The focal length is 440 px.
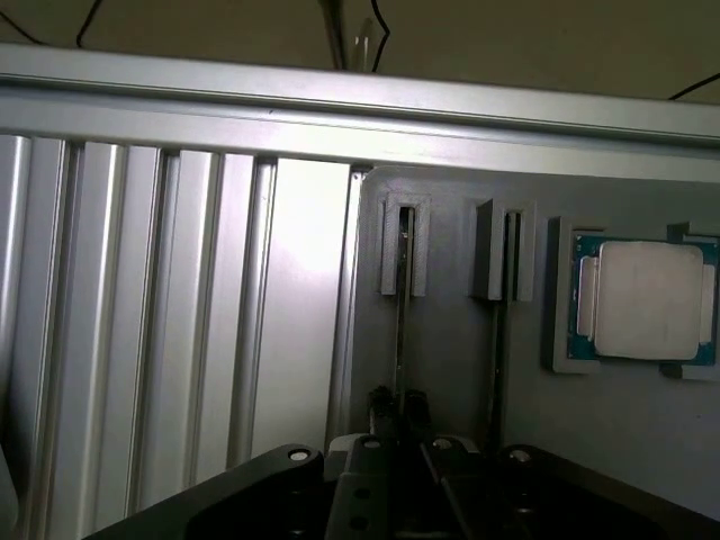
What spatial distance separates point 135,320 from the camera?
18.1 cm

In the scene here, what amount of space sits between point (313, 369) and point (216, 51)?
3.455ft

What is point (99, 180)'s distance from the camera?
0.181m

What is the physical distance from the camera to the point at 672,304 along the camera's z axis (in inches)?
6.12

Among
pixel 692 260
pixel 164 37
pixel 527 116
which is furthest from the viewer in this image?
pixel 164 37

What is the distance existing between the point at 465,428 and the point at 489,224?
3.08 inches

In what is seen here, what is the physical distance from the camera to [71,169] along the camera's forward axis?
18.3cm

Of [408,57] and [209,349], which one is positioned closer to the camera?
[209,349]

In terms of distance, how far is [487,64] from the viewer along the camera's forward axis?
1026mm

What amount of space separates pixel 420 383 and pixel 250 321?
73 mm

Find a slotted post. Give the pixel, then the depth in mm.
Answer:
[388, 252], 150 mm

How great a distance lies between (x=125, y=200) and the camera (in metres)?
0.181

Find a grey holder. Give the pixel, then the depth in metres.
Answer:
[450,336], 0.170 metres

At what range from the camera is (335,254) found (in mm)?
180

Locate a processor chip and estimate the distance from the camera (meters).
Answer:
[640, 307], 0.155 meters

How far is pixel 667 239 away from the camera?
165mm

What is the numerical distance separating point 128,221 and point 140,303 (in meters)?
0.034

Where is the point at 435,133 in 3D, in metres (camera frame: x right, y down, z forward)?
(0.032, -0.059, 0.184)

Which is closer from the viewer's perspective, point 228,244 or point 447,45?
point 228,244

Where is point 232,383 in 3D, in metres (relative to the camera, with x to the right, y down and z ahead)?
(-0.052, 0.044, 0.181)

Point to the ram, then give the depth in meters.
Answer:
(402, 321), 0.165 meters
